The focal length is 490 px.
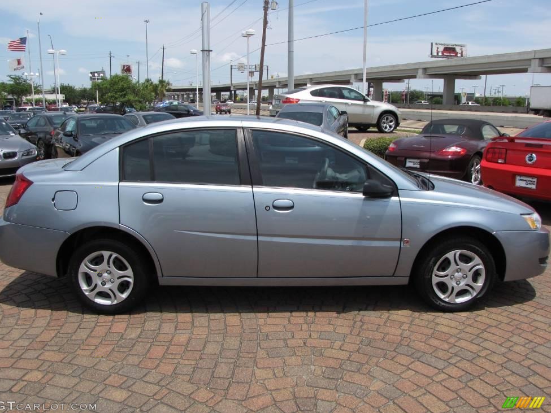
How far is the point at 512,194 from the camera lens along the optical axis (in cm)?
760

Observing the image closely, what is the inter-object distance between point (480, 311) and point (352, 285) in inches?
46.0

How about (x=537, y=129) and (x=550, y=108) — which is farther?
(x=550, y=108)

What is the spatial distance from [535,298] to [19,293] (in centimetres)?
487

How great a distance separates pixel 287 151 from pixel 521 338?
236 centimetres

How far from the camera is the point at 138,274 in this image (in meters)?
4.10

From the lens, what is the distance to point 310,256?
408cm

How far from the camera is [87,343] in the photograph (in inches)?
147

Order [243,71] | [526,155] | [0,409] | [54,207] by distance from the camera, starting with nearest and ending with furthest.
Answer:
[0,409]
[54,207]
[526,155]
[243,71]

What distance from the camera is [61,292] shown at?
4682 millimetres

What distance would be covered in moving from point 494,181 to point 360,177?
14.6 ft

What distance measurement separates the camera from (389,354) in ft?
11.8

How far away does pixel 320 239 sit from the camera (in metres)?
4.06

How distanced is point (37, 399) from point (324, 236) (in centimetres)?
233

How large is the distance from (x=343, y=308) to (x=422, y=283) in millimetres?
712

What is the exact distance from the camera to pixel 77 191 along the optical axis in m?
4.06

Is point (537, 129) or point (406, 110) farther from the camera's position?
point (406, 110)

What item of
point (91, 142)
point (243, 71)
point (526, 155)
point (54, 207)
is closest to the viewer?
point (54, 207)

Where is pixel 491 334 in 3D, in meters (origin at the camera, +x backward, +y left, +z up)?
(-3.90, -1.71, -1.01)

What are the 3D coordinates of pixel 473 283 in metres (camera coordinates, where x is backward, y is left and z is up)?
(-4.21, -1.69, -0.66)

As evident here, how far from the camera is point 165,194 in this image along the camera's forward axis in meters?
4.02

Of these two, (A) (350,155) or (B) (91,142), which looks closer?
(A) (350,155)

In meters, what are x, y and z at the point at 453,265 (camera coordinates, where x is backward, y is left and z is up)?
(-4.19, -1.51, -0.50)
